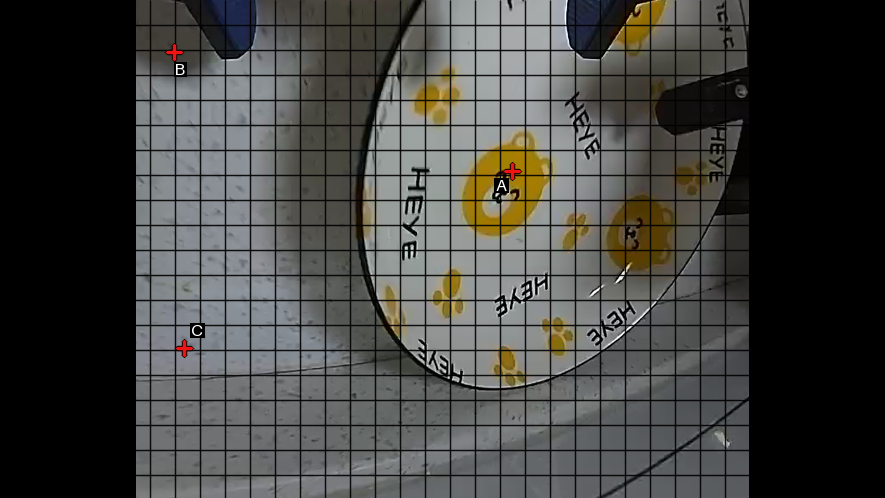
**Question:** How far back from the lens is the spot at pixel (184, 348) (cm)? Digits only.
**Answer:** 15.0

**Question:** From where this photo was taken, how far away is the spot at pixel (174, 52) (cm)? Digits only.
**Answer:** 11.2

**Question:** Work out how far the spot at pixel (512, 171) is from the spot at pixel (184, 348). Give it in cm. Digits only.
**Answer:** 12.6

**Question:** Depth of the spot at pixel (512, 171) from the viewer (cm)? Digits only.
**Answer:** 17.9

